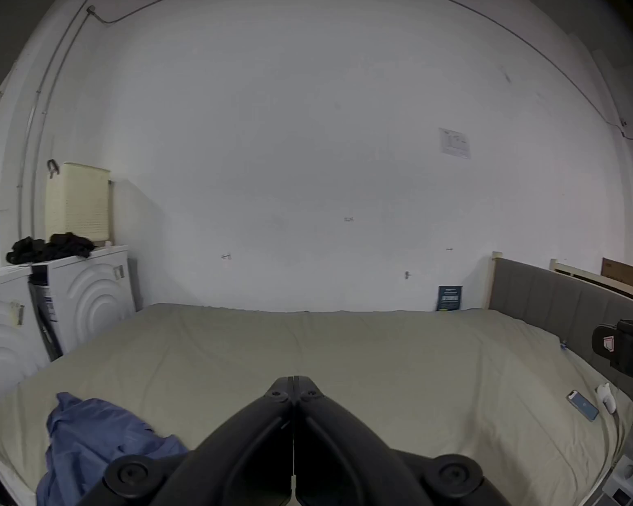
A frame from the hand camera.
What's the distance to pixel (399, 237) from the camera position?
1.209 meters.

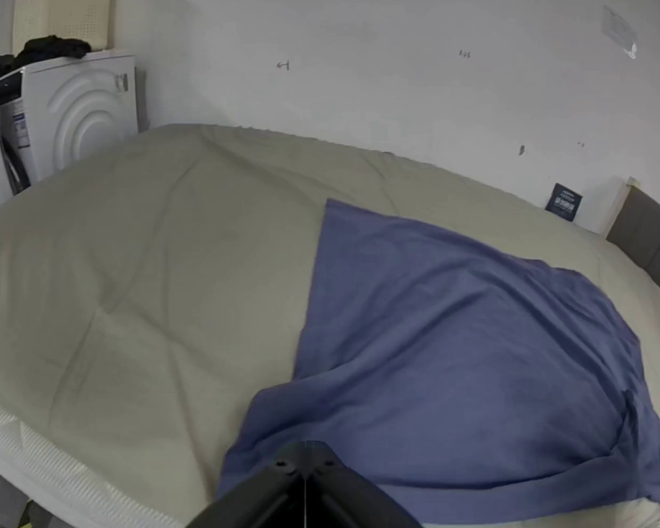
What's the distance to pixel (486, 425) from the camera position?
0.237 meters.

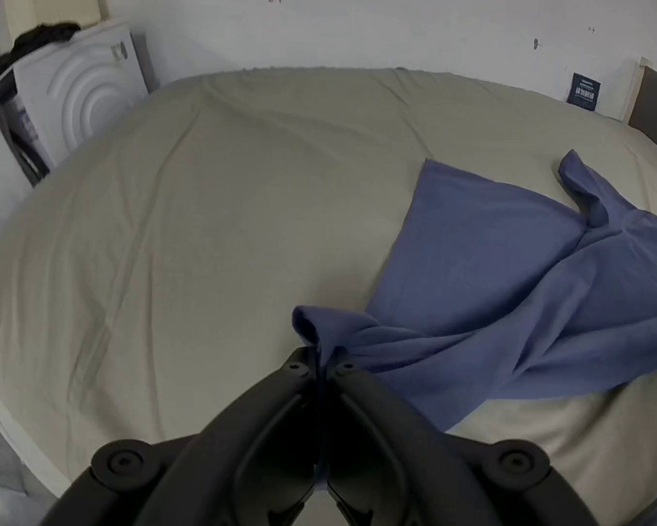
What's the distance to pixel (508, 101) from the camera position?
0.570 meters.

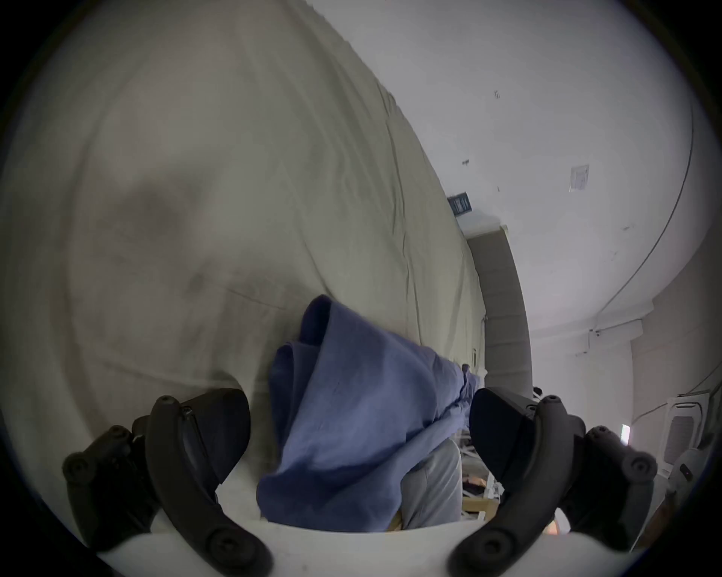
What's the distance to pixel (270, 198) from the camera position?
0.114 meters.

